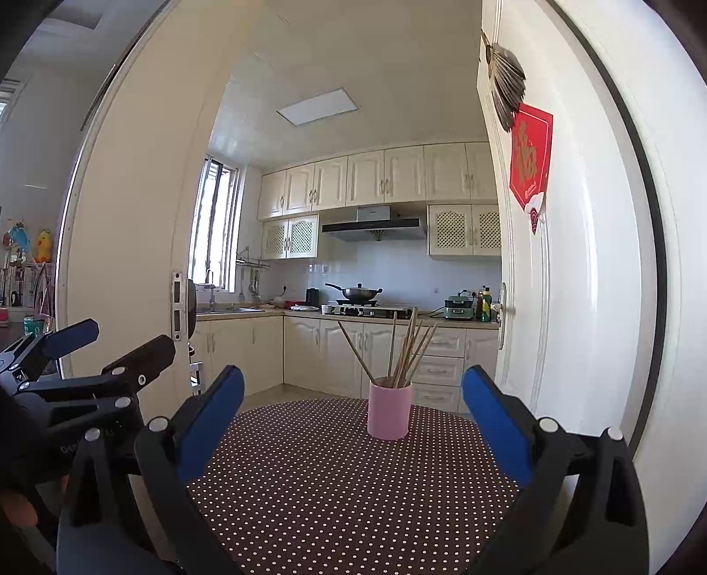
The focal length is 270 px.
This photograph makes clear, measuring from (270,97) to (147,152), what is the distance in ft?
5.172

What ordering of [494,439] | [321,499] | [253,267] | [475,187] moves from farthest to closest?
1. [253,267]
2. [475,187]
3. [321,499]
4. [494,439]

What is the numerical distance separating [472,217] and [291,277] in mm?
1945

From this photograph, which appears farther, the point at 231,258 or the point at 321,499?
the point at 231,258

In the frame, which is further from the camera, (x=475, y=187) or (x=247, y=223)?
(x=247, y=223)

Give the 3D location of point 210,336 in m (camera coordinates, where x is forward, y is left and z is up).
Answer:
(1.655, 0.957, -0.325)

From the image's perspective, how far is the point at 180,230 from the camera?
47.4cm

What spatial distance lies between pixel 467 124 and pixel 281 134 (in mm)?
1522

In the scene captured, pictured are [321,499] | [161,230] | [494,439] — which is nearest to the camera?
[494,439]

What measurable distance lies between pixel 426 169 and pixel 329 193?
89.6cm

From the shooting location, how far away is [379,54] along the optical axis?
1.123 meters

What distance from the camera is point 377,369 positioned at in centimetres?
202.4

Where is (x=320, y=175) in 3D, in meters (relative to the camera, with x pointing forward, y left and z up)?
(2.463, 0.311, 1.065)

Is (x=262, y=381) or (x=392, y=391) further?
(x=262, y=381)

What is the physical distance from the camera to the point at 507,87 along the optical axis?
0.518 metres

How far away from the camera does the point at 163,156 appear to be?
404mm

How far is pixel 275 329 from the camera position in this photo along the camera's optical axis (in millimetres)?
2309

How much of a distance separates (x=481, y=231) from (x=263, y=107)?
6.271ft

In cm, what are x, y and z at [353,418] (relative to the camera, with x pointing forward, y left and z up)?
(53.3, 0.0, -27.5)

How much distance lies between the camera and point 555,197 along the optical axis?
44.0 cm

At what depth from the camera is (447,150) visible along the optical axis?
1.975 meters

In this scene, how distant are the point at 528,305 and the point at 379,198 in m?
1.800

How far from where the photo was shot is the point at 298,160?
8.329ft
